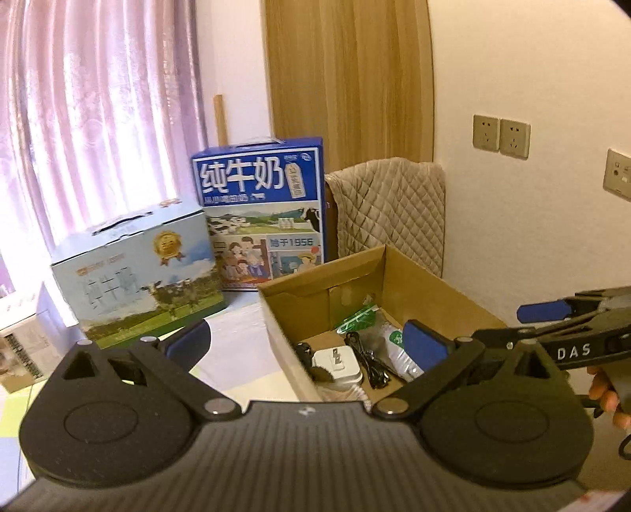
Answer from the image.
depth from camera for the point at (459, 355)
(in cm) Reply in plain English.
Relative to the camera, the point at (459, 355) sits at a depth of 8.0 centimetres.

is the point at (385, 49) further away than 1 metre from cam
no

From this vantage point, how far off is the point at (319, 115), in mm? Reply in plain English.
The distance between the lens and the point at (319, 115) is 583 millimetres.

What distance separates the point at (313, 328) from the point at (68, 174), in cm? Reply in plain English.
The Euclidean distance from the point at (313, 328) to the point at (68, 174) measures 128.5 centimetres.

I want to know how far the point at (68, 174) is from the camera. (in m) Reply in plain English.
From where the picture was taken, the point at (68, 174) is about 0.961 metres away.

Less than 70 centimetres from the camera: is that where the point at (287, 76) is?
yes

